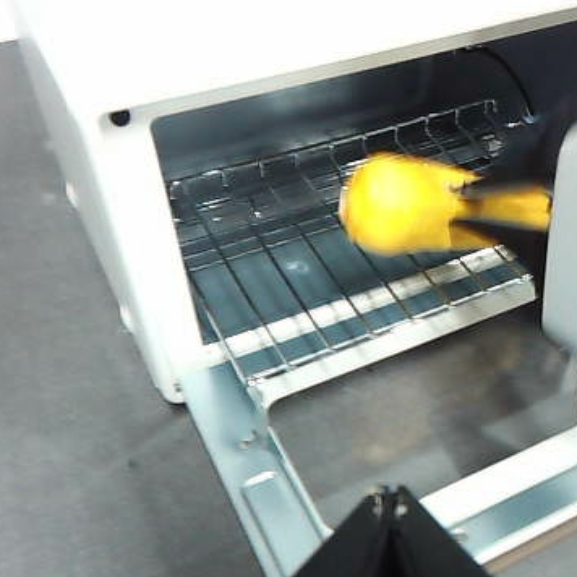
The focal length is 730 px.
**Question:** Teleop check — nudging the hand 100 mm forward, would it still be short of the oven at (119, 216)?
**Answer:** Yes

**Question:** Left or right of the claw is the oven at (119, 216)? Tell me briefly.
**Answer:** Going by the photo, left.

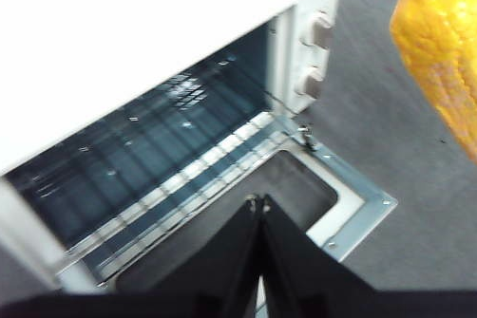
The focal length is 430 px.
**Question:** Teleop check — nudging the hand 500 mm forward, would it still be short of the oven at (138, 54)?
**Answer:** No

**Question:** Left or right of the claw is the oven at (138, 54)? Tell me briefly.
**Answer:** Going by the photo, left.

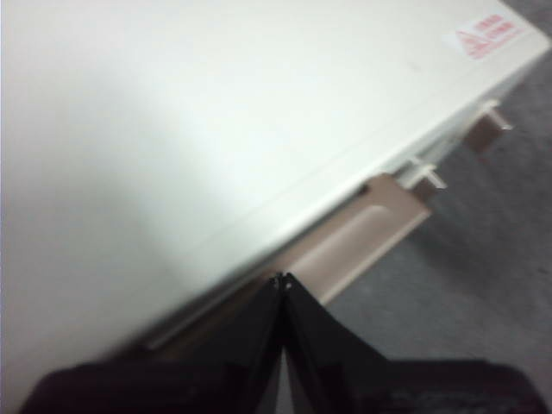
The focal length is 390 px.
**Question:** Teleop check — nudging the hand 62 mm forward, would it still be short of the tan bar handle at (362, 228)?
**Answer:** No

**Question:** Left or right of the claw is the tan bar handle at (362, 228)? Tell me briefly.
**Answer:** Going by the photo, right.

